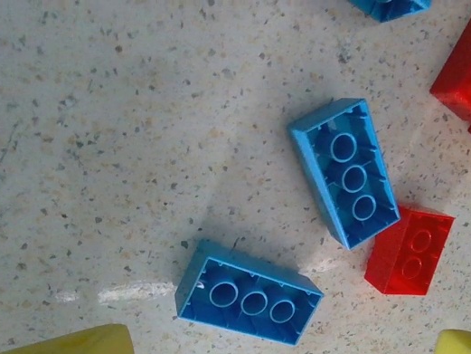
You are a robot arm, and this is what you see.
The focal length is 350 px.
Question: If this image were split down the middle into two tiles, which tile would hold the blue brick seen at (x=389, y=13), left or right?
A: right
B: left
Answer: A

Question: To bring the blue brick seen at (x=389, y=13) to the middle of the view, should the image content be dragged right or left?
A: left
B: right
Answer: A

